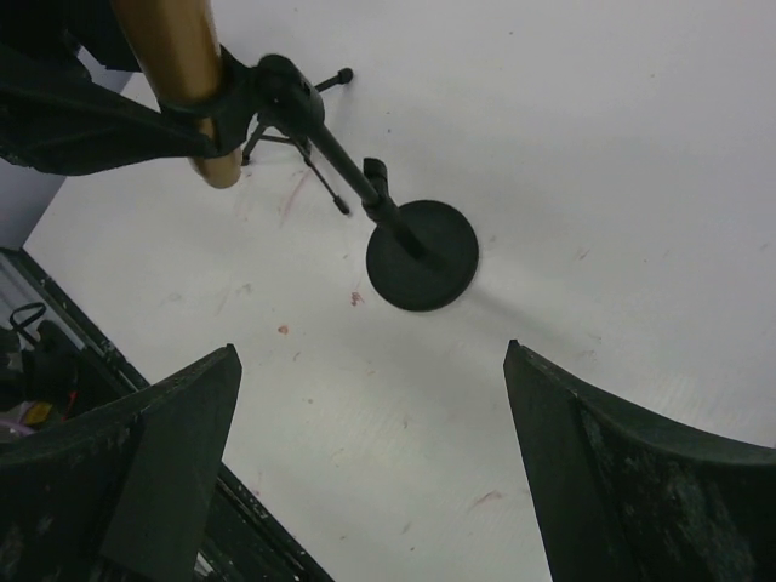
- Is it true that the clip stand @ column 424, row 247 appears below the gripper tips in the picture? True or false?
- False
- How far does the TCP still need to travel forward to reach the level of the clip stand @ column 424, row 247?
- 26.1 centimetres
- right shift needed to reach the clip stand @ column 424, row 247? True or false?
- True
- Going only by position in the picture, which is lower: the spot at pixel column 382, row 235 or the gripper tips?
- The gripper tips
